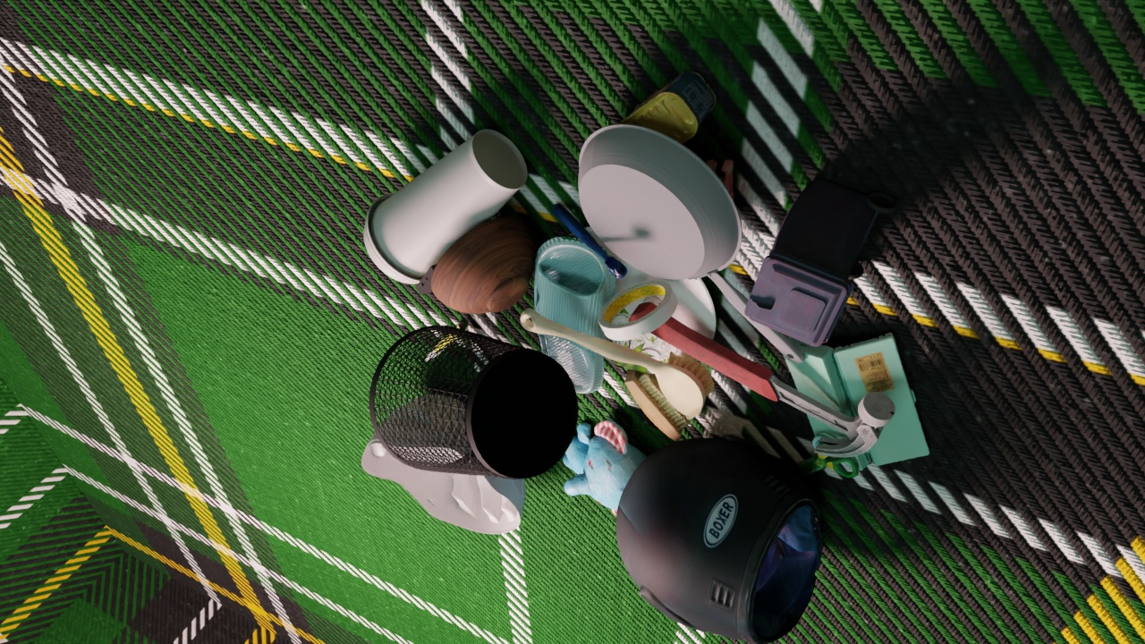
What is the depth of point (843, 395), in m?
0.945
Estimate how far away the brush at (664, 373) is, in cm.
99.3
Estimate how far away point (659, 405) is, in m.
1.106
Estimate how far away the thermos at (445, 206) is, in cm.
103.2
